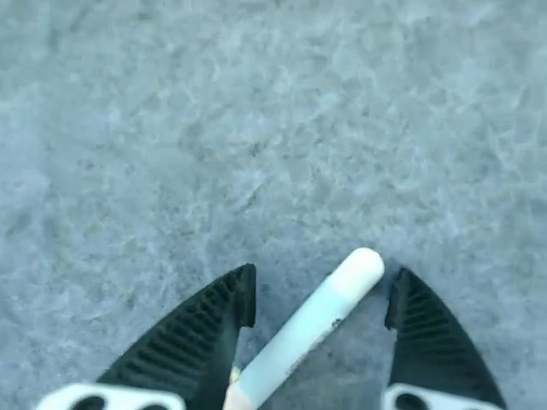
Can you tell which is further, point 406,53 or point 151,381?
point 406,53

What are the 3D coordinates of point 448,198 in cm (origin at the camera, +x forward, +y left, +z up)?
(10.8, -4.6, 0.2)

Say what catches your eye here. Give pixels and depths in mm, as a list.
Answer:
- pen (312,328): 116 mm

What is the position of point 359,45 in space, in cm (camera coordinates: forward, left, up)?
(10.4, -2.1, 4.3)

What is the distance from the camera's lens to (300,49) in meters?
0.107

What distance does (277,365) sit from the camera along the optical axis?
12.1cm

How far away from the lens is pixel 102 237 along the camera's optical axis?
0.130 meters

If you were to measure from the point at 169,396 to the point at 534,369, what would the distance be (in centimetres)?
10.5

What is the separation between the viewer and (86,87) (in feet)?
0.395

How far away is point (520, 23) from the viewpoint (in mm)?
97

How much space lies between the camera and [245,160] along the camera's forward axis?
4.57 inches

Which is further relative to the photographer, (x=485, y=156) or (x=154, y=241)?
(x=154, y=241)

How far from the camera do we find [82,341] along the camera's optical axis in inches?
5.57

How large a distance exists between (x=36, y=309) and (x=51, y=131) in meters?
0.067

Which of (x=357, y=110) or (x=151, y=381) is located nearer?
(x=151, y=381)

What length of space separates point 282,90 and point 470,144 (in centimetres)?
5.4

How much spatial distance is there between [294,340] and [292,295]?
14 mm

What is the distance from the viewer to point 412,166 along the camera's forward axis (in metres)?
0.108
